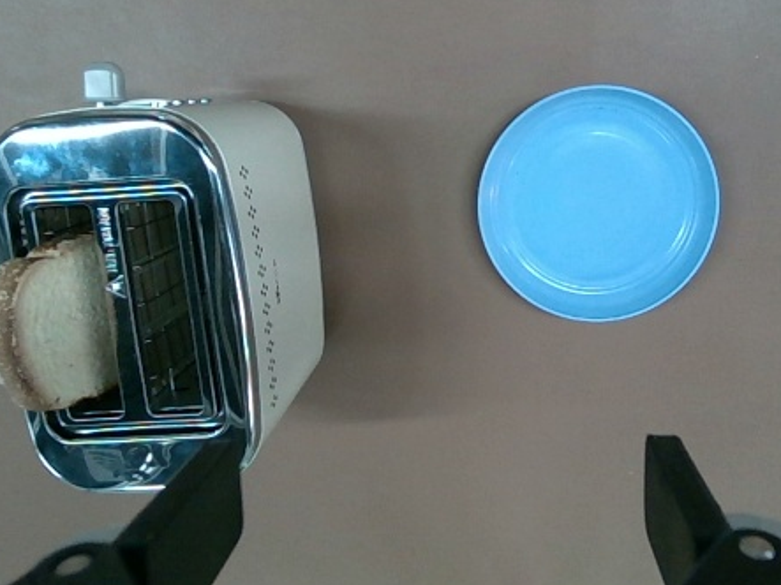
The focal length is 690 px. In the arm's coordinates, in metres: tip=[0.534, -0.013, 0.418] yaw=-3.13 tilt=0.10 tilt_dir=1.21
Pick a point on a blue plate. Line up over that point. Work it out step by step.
Blue plate: at (600, 189)
Spot straight below the gripper: (495, 178)
Offset right in the picture ≈ 0.088 m
Offset up in the picture ≈ -0.011 m
Picture right, in the arm's axes = (cos(yaw), sin(yaw)) = (cos(-3.13), sin(-3.13)) = (-1.000, -0.012)
Picture up, in the arm's axes = (-sin(yaw), cos(yaw)) = (0.012, -1.000)
Move = offset right · picture right + offset up · picture up = 0.088 · (-1.000, -0.012) + (-0.011) · (0.012, -1.000) = (-0.088, 0.010) m
New position = tip + move = (0.534, -0.013) + (-0.088, 0.010) = (0.446, -0.003) m
Distance to move = √((-0.088)² + 0.010²) = 0.089 m
Lined up before the move (within 0.02 m)? 0.089 ≥ 0.02, so no
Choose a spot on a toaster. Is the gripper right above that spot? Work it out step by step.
Toaster: at (189, 189)
Spot straight below the gripper: (495, 178)
Offset right in the picture ≈ -0.179 m
Offset up in the picture ≈ 0.023 m
Picture right, in the arm's axes = (cos(yaw), sin(yaw)) = (cos(-3.13), sin(-3.13)) = (-1.000, -0.012)
Picture up, in the arm's axes = (-sin(yaw), cos(yaw)) = (0.012, -1.000)
Move = offset right · picture right + offset up · picture up = -0.179 · (-1.000, -0.012) + 0.023 · (0.012, -1.000) = (0.179, -0.021) m
New position = tip + move = (0.534, -0.013) + (0.179, -0.021) = (0.713, -0.034) m
Distance to move = √(0.179² + (-0.021)²) = 0.180 m
Lined up (within 0.02 m)? 0.180 ≥ 0.02, so no
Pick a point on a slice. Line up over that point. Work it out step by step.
Slice: at (52, 325)
Spot straight below the gripper: (495, 178)
Offset right in the picture ≈ -0.256 m
Offset up in the picture ≈ -0.052 m
Picture right, in the arm's axes = (cos(yaw), sin(yaw)) = (cos(-3.13), sin(-3.13)) = (-1.000, -0.012)
Picture up, in the arm's axes = (-sin(yaw), cos(yaw)) = (0.012, -1.000)
Move = offset right · picture right + offset up · picture up = -0.256 · (-1.000, -0.012) + (-0.052) · (0.012, -1.000) = (0.255, 0.055) m
New position = tip + move = (0.534, -0.013) + (0.255, 0.055) = (0.789, 0.042) m
Distance to move = √(0.255² + 0.055²) = 0.261 m
Lined up before the move (within 0.02 m)? 0.261 ≥ 0.02, so no
